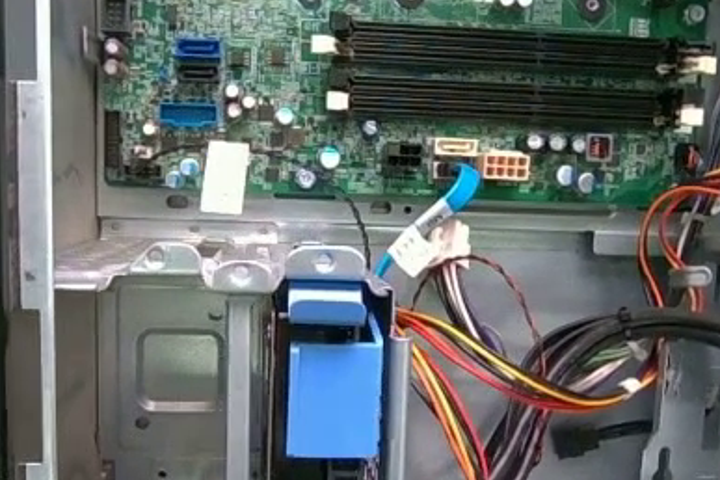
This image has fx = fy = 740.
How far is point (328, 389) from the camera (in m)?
0.164
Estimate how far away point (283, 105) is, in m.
0.292
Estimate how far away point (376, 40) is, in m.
0.286
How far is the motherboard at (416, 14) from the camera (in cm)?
29.6
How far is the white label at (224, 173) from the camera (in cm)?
24.0
